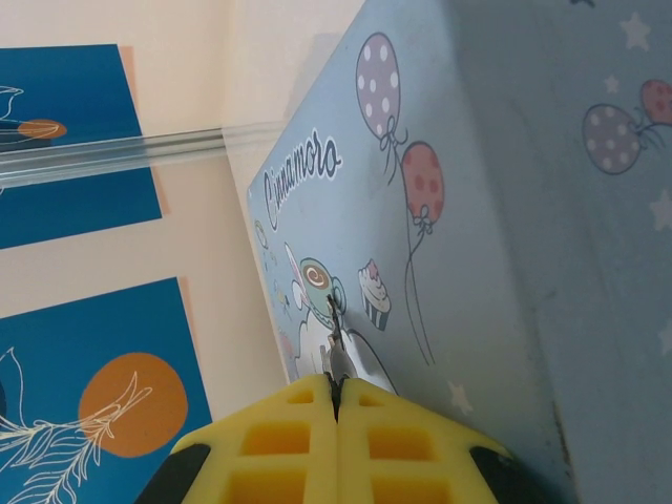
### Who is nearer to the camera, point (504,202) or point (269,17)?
point (504,202)

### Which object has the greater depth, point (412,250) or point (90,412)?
point (90,412)

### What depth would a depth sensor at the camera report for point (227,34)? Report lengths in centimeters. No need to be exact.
51

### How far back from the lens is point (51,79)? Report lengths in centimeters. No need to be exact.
51

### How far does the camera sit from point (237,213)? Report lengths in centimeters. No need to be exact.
77

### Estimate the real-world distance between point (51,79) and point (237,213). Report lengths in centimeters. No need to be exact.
35

